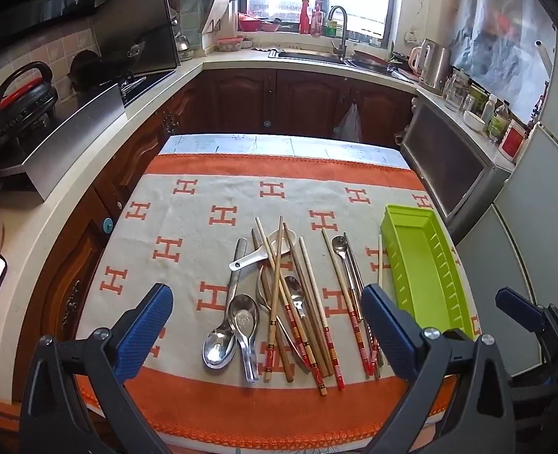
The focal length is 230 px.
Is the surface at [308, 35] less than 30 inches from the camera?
No.
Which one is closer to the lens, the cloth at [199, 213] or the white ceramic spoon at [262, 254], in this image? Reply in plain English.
It's the white ceramic spoon.
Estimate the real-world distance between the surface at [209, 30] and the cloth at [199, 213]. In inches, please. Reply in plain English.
Around 44.4 inches, point to point.
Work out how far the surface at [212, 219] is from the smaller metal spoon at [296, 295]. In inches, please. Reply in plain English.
Straight line: 7.6 inches.
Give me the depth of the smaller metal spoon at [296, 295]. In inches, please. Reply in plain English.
About 12.0 inches.
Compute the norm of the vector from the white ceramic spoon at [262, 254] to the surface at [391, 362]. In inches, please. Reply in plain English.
10.7 inches or so.
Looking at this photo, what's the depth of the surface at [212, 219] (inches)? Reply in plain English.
It's about 15.2 inches away.
